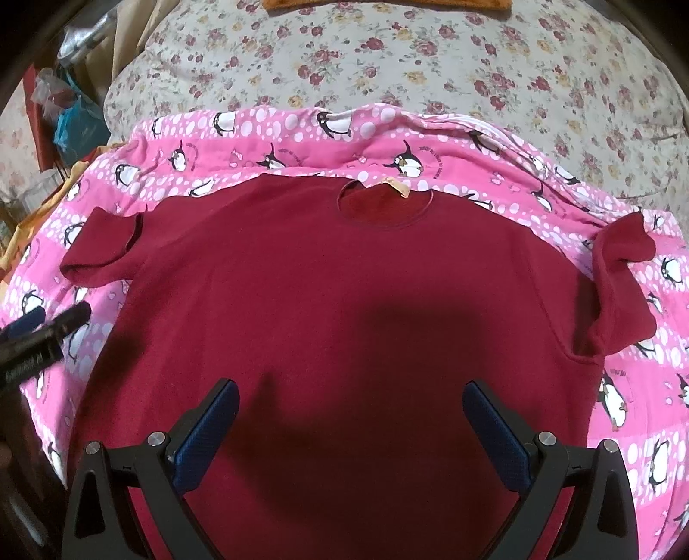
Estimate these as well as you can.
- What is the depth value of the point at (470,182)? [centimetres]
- roughly 27 centimetres
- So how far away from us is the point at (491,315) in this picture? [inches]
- roughly 6 inches
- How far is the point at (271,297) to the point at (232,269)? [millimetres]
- roughly 49 millimetres
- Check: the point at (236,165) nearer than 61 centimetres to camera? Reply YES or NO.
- YES
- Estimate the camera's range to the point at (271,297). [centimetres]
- roughly 18 centimetres
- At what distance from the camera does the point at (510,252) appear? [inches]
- roughly 8 inches
